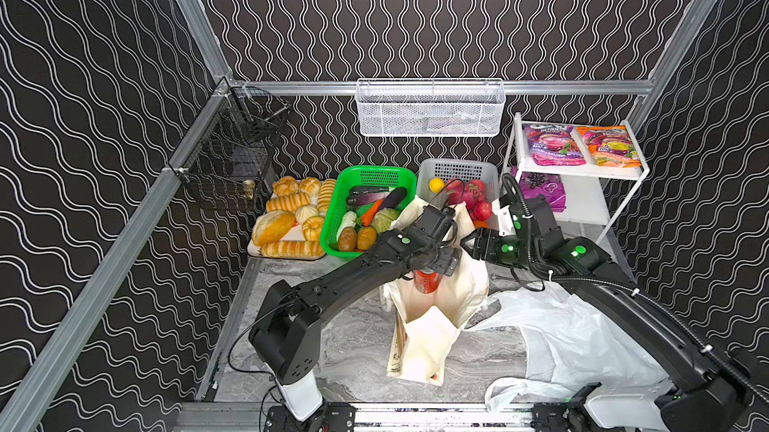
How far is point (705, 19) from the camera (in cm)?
79.4
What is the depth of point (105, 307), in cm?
54.4
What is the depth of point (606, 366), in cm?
80.0
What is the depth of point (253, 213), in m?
1.12
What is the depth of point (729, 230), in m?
0.71
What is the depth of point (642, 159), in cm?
79.8
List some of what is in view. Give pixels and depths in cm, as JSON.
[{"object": "purple candy bag top shelf", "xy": [551, 145], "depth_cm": 81.0}, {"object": "yellow potato", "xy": [365, 234], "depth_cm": 102.2}, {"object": "large golden bread loaf", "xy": [269, 227], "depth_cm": 103.9}, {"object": "purple eggplant", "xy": [395, 196], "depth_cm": 115.8}, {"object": "orange candy bag", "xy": [611, 147], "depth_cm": 81.3}, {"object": "white bread tray", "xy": [295, 234], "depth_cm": 110.3}]
